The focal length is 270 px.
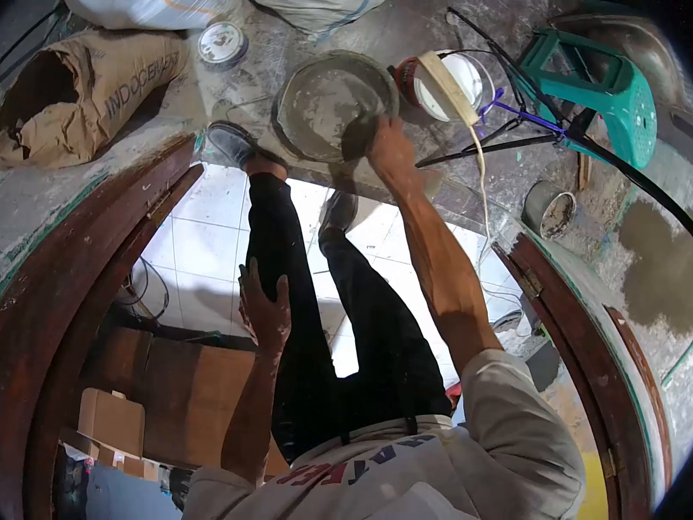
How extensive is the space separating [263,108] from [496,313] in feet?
6.09

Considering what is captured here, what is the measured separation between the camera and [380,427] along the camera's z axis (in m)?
0.44

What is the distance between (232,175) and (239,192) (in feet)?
0.24

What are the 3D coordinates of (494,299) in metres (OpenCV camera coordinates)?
(0.992, 0.256, 1.574)

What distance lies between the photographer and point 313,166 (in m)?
0.79

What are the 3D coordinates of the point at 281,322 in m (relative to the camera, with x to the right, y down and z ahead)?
(-0.121, 0.118, 0.483)

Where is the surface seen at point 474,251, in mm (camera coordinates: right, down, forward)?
(667, -48, 1282)

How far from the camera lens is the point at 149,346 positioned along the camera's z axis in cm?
109.8

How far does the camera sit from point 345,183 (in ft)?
2.75

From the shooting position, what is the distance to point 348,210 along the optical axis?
3.263ft

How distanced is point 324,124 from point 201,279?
3.120ft

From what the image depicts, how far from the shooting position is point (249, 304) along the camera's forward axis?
501 mm

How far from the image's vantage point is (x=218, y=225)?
1.00m

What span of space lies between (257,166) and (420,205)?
0.49 metres

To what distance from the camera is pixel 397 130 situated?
0.45 m

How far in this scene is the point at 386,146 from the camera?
43.5 centimetres

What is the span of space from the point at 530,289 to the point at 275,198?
94.9 centimetres

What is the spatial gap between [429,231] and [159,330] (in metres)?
1.63
